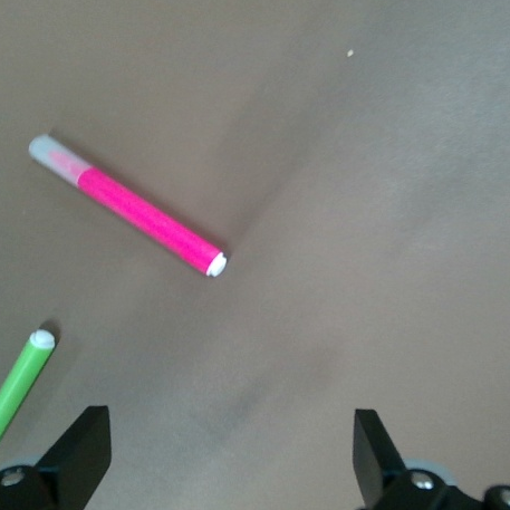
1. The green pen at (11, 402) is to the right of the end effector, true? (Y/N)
N
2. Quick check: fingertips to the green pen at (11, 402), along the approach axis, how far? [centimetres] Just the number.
10.9
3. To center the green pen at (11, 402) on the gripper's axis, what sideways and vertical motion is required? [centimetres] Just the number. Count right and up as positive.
-15.1, -4.2
